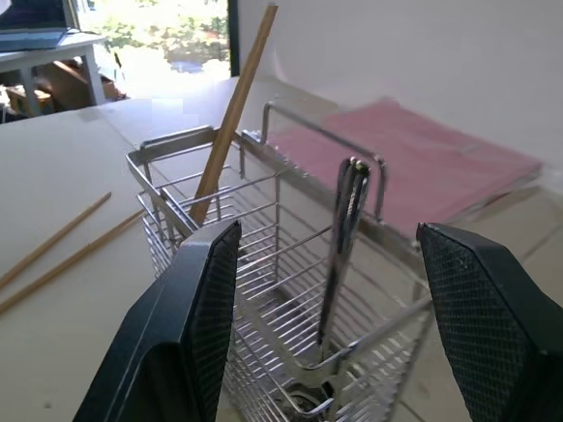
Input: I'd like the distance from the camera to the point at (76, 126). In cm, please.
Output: about 66.8 cm
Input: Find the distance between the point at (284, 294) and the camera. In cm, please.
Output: about 33.4 cm
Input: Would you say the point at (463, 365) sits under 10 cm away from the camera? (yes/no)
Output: yes
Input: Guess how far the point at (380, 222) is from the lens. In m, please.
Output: about 0.193 m
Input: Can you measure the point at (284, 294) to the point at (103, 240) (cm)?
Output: about 21.6 cm
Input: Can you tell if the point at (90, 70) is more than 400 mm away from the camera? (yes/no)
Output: yes
